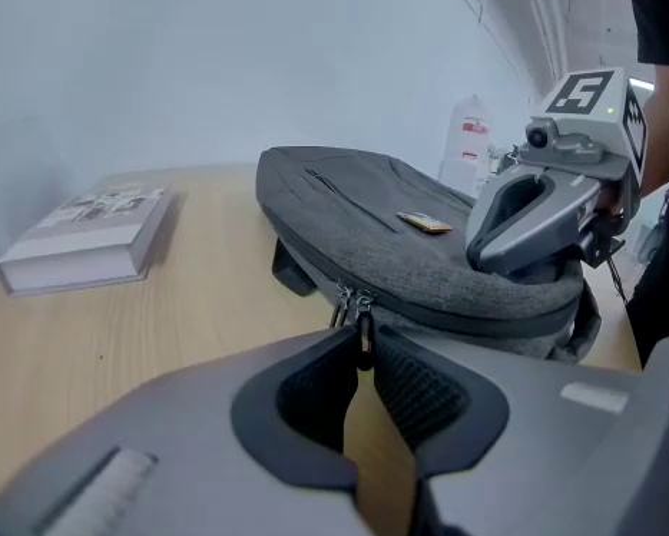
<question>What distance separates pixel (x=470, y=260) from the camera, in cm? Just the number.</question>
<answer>12.6</answer>
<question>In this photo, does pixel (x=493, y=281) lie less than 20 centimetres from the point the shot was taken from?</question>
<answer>yep</answer>
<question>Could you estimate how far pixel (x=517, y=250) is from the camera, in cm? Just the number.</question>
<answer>10.4</answer>
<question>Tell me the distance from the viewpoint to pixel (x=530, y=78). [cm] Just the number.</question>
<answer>130.5</answer>
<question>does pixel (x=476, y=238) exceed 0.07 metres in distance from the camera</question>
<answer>yep</answer>
